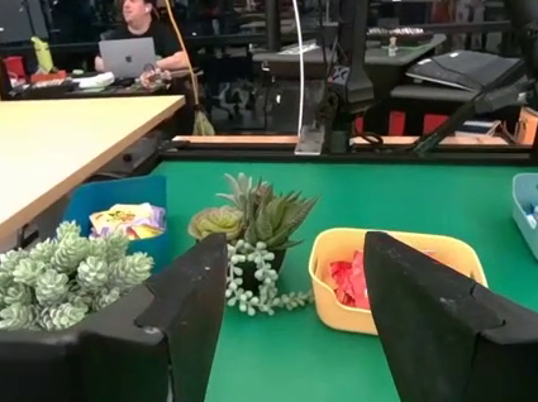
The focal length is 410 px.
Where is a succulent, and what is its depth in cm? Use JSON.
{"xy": [219, 220], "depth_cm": 44.3}
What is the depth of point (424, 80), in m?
1.108
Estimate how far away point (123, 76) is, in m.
2.508
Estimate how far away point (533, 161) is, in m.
0.723
